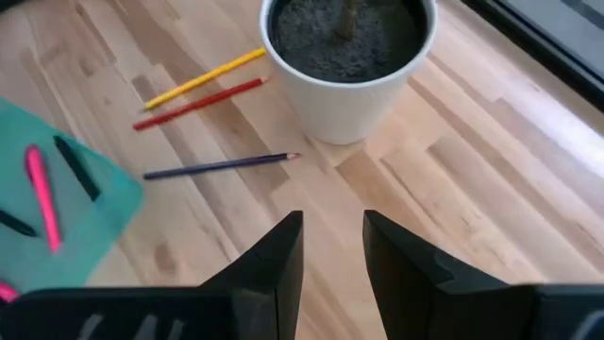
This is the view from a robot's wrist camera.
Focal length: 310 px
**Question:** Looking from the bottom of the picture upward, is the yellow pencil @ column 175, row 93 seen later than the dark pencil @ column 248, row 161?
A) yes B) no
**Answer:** A

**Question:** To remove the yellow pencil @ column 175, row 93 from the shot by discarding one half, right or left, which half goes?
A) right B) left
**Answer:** B

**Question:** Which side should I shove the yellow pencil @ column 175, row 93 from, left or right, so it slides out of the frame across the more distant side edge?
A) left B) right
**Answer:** A

